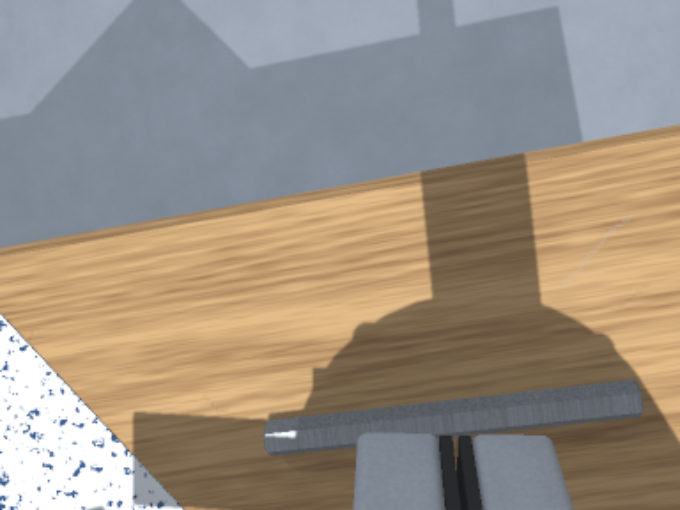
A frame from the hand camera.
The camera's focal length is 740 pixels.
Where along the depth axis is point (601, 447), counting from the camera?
Around 5.3 inches.
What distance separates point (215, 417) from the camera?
Around 5.8 inches.
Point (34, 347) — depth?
Around 6.0 inches.
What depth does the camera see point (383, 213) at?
Around 5.5 inches.
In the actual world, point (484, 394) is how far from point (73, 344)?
Around 3.2 inches.
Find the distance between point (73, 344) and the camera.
Around 5.9 inches.
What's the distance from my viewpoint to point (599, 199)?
Around 5.2 inches.
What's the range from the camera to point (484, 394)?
Around 5.4 inches.
